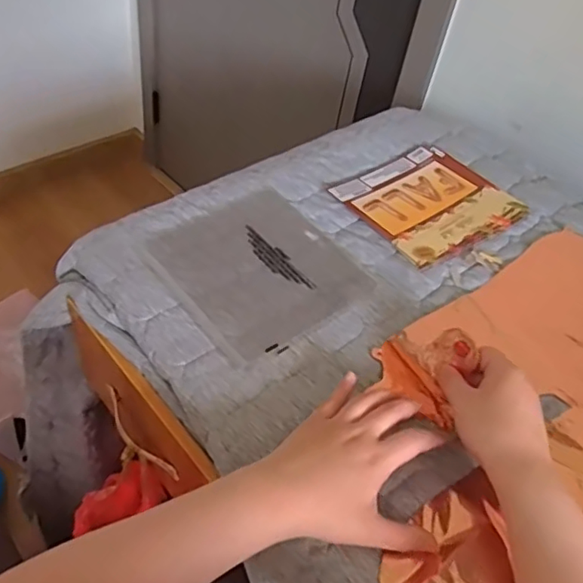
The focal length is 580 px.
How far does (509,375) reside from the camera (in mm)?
484

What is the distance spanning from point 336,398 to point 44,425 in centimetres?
47.2

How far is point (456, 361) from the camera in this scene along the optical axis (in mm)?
534

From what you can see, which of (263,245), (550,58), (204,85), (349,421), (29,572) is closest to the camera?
(29,572)

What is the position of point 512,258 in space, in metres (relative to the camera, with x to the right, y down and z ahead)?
(0.258, -0.039, 0.696)

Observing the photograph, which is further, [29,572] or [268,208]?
[268,208]

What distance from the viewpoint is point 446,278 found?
663 mm

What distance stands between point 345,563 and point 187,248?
0.359m

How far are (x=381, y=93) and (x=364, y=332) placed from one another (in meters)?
0.707

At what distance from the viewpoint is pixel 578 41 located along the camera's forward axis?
2.948 ft

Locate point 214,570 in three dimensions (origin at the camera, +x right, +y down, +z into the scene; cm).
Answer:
(-5.4, 19.5, 40.9)

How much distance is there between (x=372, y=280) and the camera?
2.147 ft

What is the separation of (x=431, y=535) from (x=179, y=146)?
167.1cm

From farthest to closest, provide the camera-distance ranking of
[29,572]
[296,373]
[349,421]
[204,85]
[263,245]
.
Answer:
[204,85] > [263,245] > [296,373] > [349,421] > [29,572]

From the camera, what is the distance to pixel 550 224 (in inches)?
29.36

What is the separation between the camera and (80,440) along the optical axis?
756 mm

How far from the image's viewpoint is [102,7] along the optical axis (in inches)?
72.07

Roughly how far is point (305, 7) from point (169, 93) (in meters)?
0.483

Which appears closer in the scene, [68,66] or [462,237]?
[462,237]

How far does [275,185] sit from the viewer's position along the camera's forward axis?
0.733m

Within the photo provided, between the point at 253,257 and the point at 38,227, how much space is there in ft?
4.073

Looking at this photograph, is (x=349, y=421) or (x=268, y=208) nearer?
(x=349, y=421)

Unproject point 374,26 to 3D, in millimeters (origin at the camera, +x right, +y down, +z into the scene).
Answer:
(157, -504, 1102)
